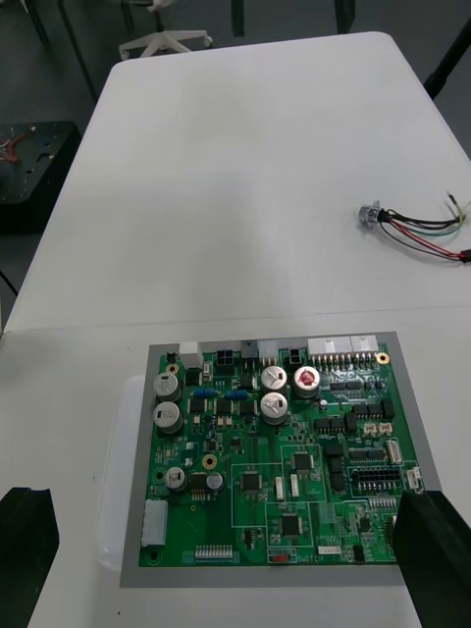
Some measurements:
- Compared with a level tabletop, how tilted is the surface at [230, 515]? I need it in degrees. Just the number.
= 2
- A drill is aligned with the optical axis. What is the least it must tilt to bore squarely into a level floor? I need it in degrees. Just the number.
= 37
